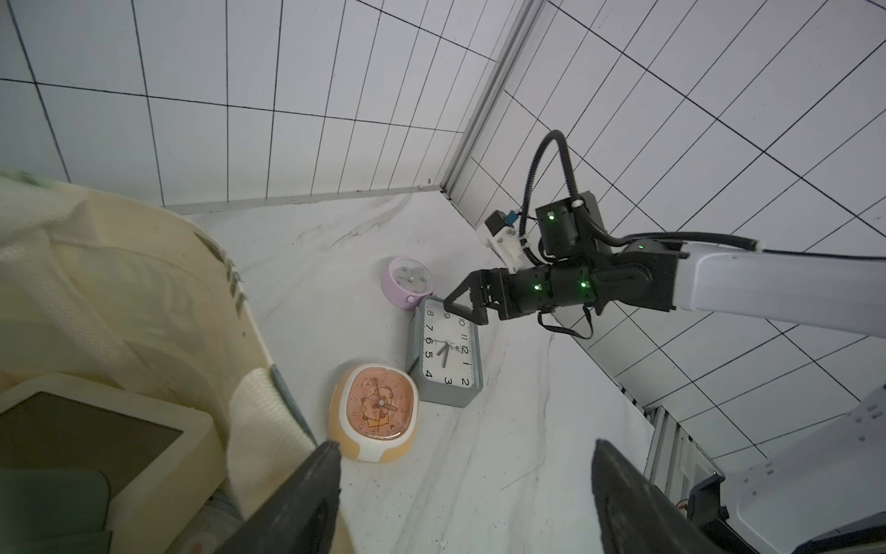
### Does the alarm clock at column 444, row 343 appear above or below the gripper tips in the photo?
above

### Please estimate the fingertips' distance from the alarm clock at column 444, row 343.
14.2 in

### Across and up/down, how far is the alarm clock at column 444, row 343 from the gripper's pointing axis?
left: 0.8 in and down: 7.7 in

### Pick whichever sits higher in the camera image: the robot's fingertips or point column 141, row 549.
the robot's fingertips

